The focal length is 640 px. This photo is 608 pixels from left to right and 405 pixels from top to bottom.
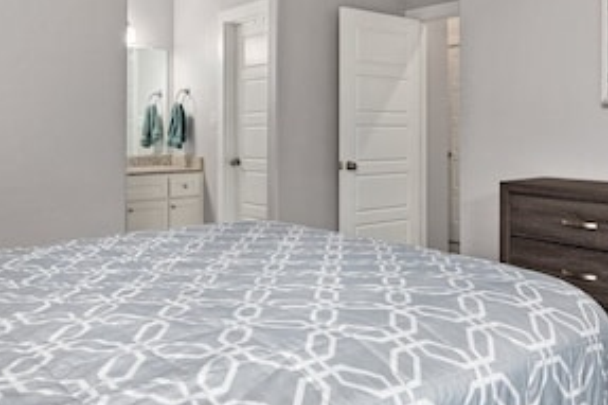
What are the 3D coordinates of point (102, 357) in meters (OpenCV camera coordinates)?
(-0.34, 0.25, 1.11)

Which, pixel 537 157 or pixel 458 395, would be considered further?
pixel 537 157

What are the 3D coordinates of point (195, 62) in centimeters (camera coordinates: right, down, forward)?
(-97, -127, 565)

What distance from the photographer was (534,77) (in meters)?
3.41

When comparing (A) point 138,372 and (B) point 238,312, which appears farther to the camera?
(B) point 238,312

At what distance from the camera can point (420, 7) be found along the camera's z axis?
15.6 ft

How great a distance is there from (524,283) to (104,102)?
99.5 inches

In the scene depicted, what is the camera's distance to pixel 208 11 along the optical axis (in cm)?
540

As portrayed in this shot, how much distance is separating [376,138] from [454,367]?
136 inches

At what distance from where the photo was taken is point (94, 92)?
3.38m

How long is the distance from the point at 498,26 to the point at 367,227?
172 centimetres

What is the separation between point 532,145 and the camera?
11.3 feet

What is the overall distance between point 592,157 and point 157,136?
382 cm

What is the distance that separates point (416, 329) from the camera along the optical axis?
129 centimetres

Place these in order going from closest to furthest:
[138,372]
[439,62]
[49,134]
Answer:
[138,372], [49,134], [439,62]

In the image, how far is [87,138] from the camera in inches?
133

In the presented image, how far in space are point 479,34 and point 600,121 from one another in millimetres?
897

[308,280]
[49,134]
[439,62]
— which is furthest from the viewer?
[439,62]

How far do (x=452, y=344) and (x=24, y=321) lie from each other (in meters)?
0.85

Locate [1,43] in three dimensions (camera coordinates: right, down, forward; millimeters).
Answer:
(-1483, -784, 3066)

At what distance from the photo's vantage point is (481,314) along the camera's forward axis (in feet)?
4.54

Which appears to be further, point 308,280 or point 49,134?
point 49,134

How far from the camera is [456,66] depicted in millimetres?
5727
